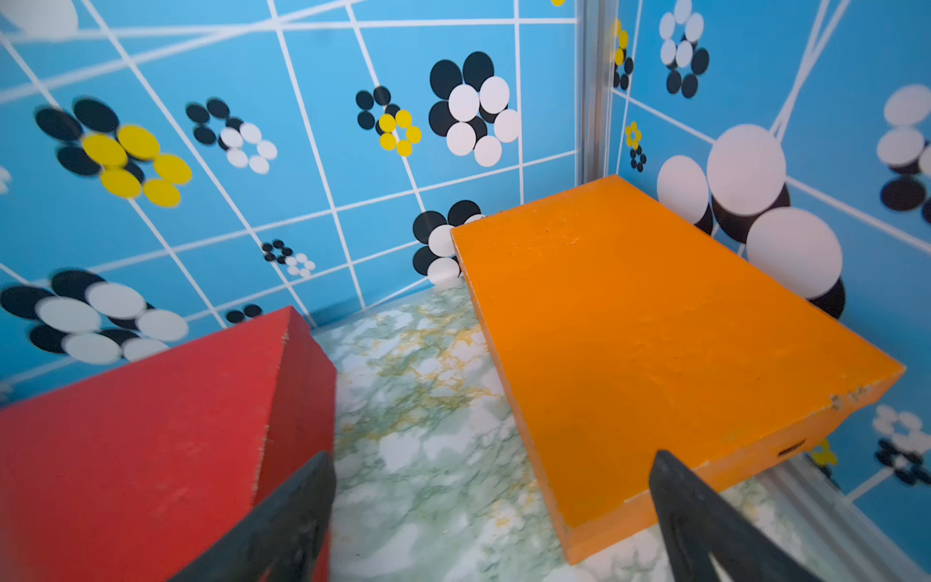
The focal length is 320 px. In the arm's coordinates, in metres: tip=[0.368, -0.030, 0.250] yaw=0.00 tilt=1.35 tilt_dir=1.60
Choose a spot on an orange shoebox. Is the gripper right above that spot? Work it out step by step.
Orange shoebox: pixel (654, 348)
Spot straight below the gripper: (513, 579)
Offset right in the image ≈ 0.120 m
Offset up in the image ≈ 0.128 m
Image right, in the arm's axes = (cos(yaw), sin(yaw)) = (cos(0.00), sin(0.00)) = (1.000, 0.000)
Image up, in the arm's axes = (-sin(yaw), cos(yaw)) = (0.000, 1.000)
Move = offset right × image right + offset up × image up = 0.120 × (1.000, 0.000) + 0.128 × (0.000, 1.000) = (0.120, 0.128) m
New position = tip + move = (0.368, -0.030) + (0.120, 0.128) = (0.488, 0.098) m
Distance to move = √(0.120² + 0.128²) = 0.175 m
Lined up (within 0.02 m)? 0.175 ≥ 0.02, so no
